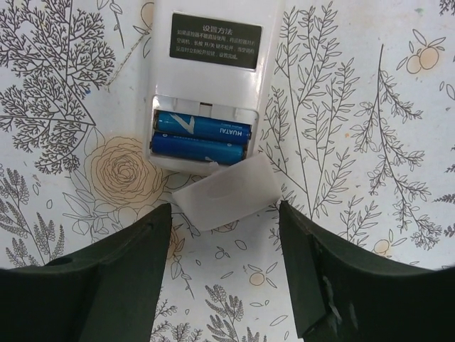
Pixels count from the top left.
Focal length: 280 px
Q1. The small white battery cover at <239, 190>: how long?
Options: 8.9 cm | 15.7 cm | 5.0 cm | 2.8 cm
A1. 5.0 cm

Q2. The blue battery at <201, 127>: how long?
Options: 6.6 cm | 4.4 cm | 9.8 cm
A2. 4.4 cm

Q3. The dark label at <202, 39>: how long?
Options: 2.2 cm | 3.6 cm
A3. 3.6 cm

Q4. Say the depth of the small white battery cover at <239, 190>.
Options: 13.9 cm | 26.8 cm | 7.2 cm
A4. 13.9 cm

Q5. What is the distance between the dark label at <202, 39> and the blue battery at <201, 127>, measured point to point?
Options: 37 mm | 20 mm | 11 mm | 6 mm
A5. 37 mm

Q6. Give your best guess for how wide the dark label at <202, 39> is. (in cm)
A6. 1.7 cm

